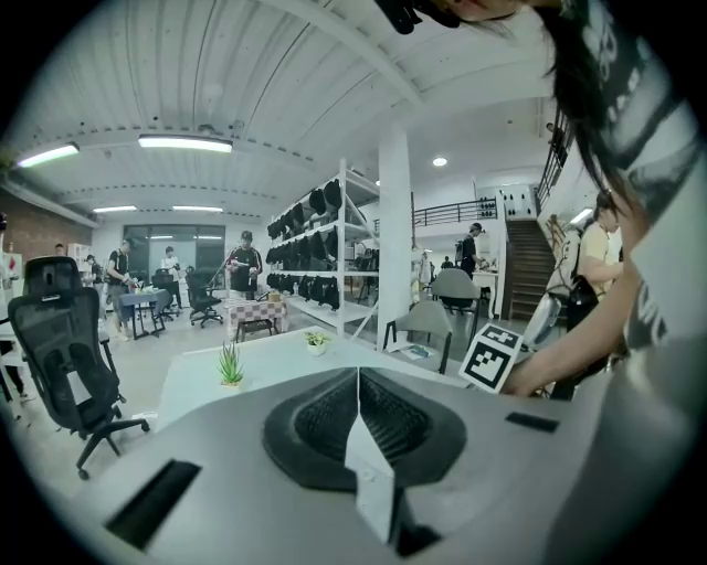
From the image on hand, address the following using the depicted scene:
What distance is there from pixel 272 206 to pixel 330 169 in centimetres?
257.9

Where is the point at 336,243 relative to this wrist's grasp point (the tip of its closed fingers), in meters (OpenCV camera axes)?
(-0.158, -0.402, 1.256)

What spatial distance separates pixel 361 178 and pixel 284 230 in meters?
1.364

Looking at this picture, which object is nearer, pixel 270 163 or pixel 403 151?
pixel 403 151

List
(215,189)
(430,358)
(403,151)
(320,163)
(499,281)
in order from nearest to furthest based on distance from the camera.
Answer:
(430,358), (403,151), (499,281), (320,163), (215,189)

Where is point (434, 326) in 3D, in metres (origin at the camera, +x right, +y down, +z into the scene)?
(0.671, 0.346, 1.293)

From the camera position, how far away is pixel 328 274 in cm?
147.7

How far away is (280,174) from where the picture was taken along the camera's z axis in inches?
113.88

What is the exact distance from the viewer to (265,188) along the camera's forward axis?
3338mm

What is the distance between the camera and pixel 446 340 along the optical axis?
1100 mm

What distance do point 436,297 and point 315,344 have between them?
5.292ft

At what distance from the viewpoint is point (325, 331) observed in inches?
30.58

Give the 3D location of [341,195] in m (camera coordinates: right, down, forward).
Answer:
(-0.105, -0.753, 1.306)

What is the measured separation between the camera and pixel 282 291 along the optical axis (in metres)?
2.349

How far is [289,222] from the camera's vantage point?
205.1cm

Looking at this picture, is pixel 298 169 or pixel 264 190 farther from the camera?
pixel 264 190

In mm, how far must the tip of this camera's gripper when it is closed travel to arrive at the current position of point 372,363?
446

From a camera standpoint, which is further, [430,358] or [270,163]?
[270,163]

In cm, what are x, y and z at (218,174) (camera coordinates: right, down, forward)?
(-276.3, -223.9, 244.8)

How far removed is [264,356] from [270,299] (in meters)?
1.708

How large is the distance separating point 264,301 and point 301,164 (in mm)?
2271

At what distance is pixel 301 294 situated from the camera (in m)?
1.754

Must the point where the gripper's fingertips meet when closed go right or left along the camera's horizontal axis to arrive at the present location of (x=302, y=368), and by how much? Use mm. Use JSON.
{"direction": "left", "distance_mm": 168}

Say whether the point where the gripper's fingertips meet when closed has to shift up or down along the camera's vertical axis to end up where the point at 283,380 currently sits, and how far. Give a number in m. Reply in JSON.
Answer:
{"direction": "down", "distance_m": 0.208}

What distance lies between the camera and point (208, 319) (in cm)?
284.0

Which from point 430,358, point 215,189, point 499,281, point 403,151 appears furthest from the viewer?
point 215,189

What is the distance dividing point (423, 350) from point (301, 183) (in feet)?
12.904
